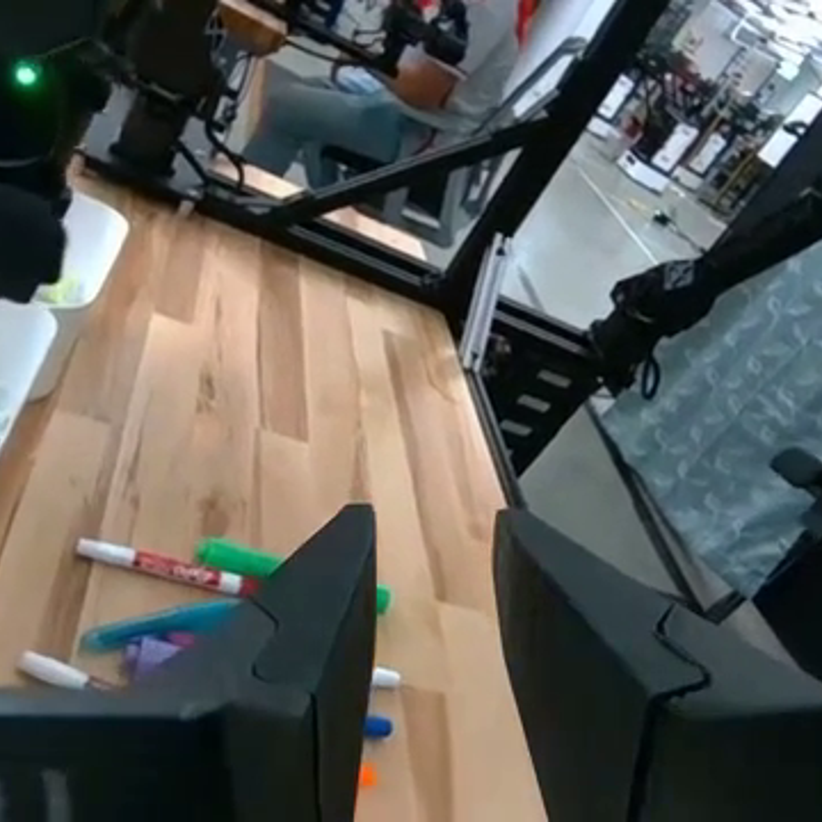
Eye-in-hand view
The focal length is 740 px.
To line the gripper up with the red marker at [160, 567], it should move 5.2 inches left and 6.3 inches down.
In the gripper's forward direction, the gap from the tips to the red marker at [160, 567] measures 10.0 inches.
